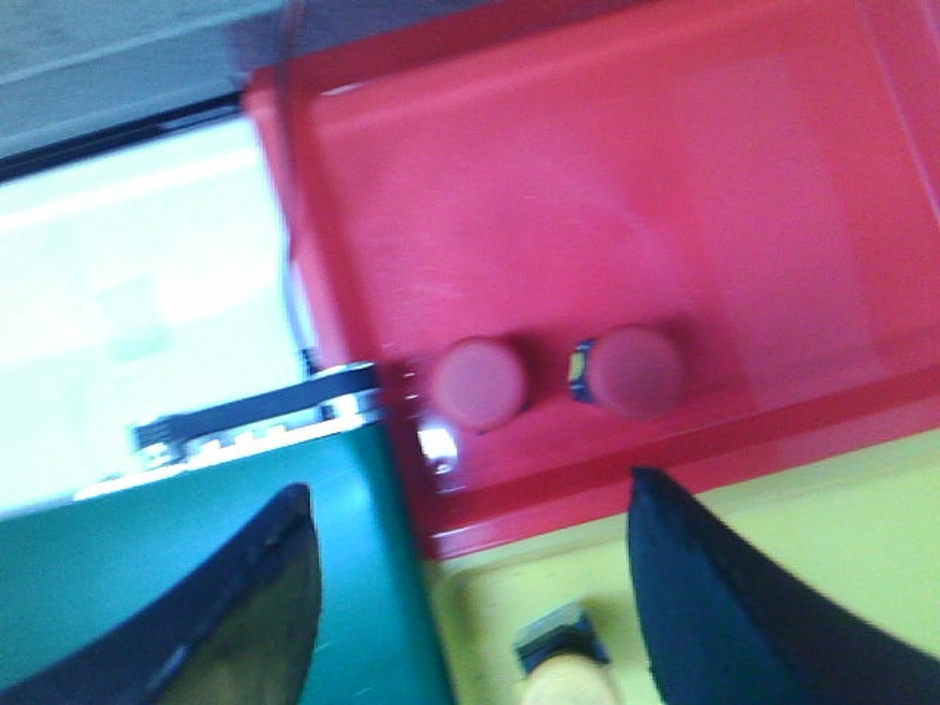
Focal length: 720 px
My fingers vs the red tray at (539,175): how far apart, left to right?
A. left by 33mm
B. right by 33mm
-> B
How much does the wrist need to advance for the fingertips to be even with the red tray?
A. 275mm
B. 196mm
C. 140mm
-> A
